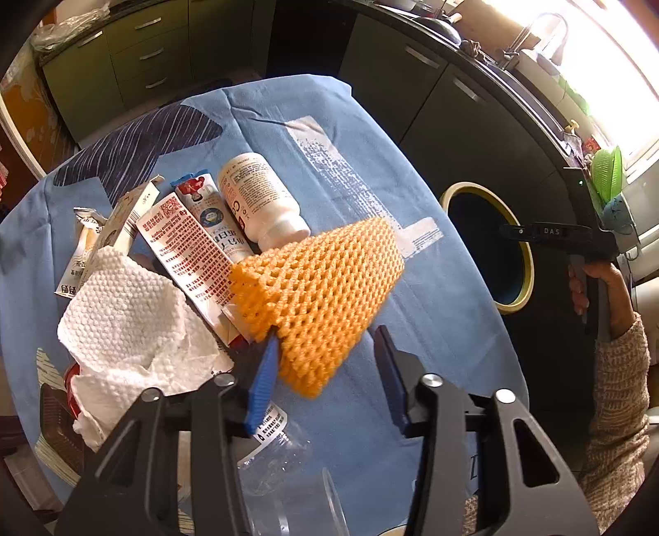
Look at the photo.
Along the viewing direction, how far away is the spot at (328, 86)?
28.8 centimetres
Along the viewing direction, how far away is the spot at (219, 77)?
124.0 centimetres
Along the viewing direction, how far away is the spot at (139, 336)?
10.9 centimetres
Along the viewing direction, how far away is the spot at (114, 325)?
10.5 centimetres
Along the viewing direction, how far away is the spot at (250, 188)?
17.3 centimetres
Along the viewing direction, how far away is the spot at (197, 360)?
9.9 centimetres
